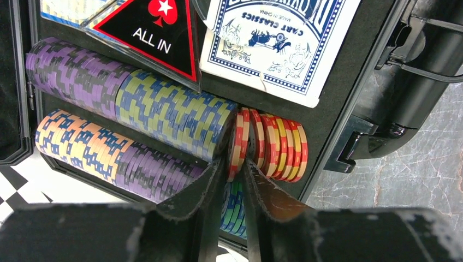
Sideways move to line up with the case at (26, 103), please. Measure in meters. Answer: Left 0.154 meters.
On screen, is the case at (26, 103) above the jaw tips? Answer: Yes.
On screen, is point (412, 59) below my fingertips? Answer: No.
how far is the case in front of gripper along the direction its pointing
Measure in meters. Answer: Approximately 0.048 meters.
